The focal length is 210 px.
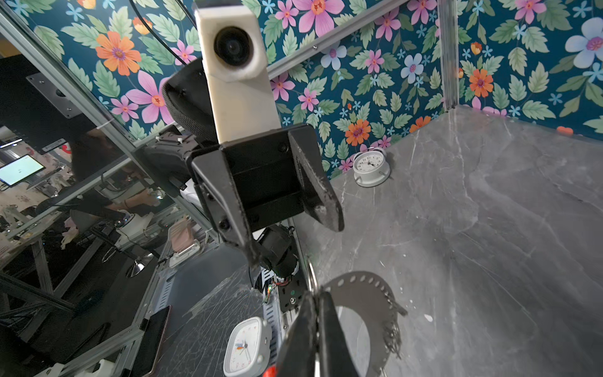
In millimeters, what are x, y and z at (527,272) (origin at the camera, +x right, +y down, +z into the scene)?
(359, 146, 359)

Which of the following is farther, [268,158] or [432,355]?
[432,355]

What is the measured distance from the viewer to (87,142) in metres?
0.646

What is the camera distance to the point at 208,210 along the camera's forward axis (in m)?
0.138

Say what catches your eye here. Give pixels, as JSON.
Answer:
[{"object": "keyring", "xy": [362, 289]}]

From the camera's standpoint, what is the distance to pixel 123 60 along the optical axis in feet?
1.732

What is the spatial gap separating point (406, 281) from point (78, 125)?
971mm

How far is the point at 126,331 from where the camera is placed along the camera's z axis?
62.3 cm

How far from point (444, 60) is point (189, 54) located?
0.818m

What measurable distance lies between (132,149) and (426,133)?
3.024 ft

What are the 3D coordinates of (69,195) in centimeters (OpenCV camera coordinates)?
(-75.5, 4.1, 64.7)

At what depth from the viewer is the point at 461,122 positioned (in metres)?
0.710

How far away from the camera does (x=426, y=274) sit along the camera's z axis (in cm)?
42.4

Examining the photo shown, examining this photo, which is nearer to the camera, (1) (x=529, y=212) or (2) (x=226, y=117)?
(2) (x=226, y=117)

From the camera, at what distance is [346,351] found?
62 millimetres

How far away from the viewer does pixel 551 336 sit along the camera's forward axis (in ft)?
0.976

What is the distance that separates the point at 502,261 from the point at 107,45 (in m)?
0.958
